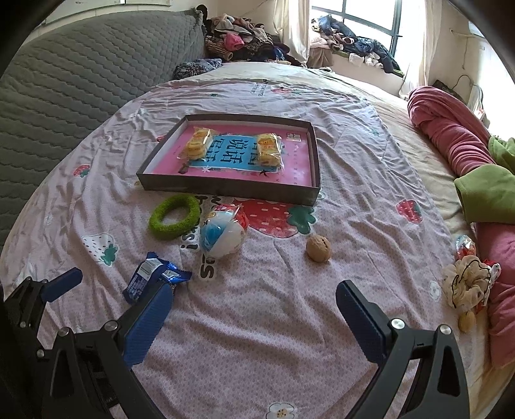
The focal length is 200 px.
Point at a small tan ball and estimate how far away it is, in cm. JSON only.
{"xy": [317, 245], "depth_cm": 22.0}
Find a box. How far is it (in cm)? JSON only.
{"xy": [235, 180], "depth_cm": 27.4}
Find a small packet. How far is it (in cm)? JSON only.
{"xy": [269, 143], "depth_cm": 33.3}
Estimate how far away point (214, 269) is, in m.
0.217
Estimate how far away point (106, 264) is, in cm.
20.9
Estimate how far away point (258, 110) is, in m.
0.462
